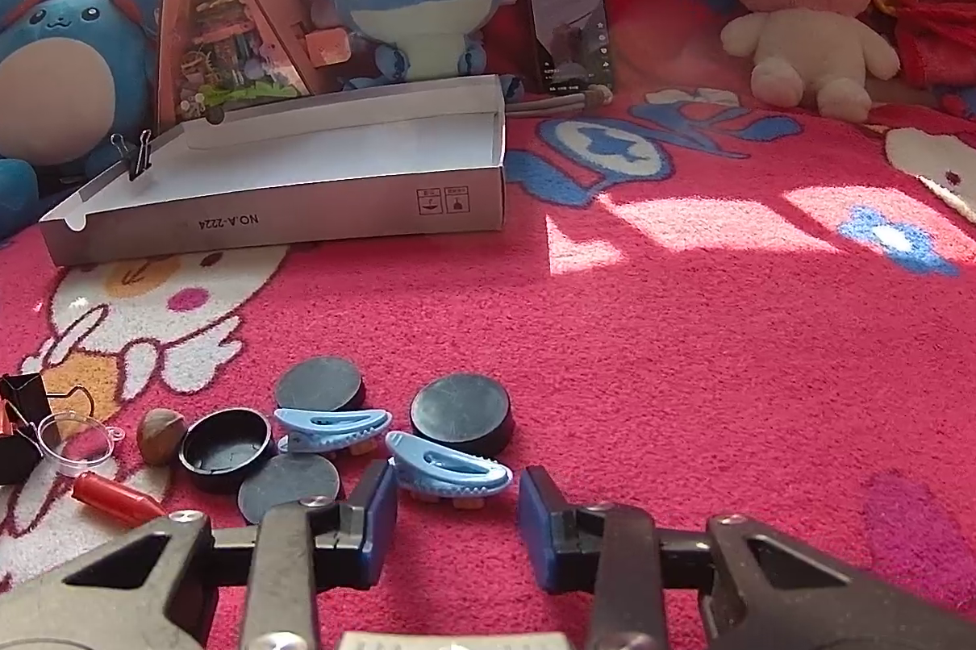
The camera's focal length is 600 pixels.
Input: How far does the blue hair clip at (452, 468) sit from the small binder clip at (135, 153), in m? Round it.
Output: Roughly 0.41 m in a straight line.
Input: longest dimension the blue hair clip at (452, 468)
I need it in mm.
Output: 33 mm.
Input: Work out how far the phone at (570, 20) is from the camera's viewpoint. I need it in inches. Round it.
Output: Close to 20 in.
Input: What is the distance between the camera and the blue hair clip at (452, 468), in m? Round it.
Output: The depth is 0.17 m.
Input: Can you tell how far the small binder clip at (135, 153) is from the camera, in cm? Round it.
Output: Estimated at 42 cm.
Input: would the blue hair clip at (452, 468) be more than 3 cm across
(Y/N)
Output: N
